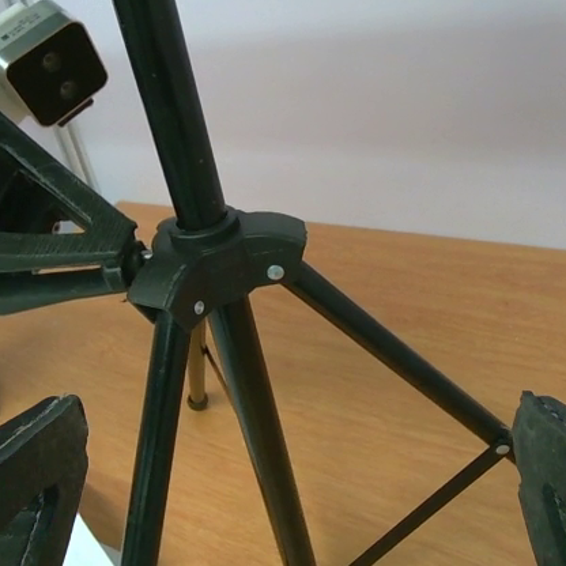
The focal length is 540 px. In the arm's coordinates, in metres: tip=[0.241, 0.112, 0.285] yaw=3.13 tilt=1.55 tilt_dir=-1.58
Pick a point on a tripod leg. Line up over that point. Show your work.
Tripod leg: pixel (234, 328)
Spot straight below the gripper: below the image
Offset right in the image ≈ -0.032 m
Offset up in the image ≈ 0.096 m
Image right, in the arm's axes = (cos(yaw), sin(yaw)) = (cos(3.13), sin(3.13)) = (-1.000, 0.012)
Image up, in the arm's axes = (-sin(yaw), cos(yaw)) = (-0.012, -1.000)
Move = offset right · image right + offset up · image up = -0.032 · (-1.000, 0.012) + 0.096 · (-0.012, -1.000) = (0.031, -0.096) m
Target = tip + move = (0.241, 0.112) + (0.031, -0.096) = (0.272, 0.016) m
Distance to move = √(0.031² + (-0.096)²) = 0.101 m
Lined up before the move (within 0.02 m)? 0.101 ≥ 0.02, so no
